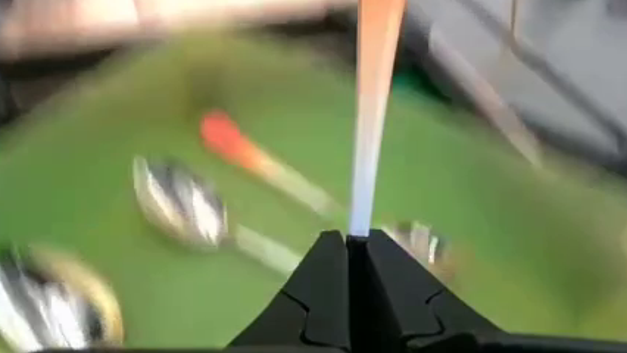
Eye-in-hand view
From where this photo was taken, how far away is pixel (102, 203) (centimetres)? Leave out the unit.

23.8

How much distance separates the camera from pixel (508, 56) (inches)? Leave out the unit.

74.6

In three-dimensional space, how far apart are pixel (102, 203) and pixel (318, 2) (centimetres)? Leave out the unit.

24.2

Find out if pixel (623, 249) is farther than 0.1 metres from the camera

yes

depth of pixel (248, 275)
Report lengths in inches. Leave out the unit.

9.3

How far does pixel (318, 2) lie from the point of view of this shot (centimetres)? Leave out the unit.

38.7

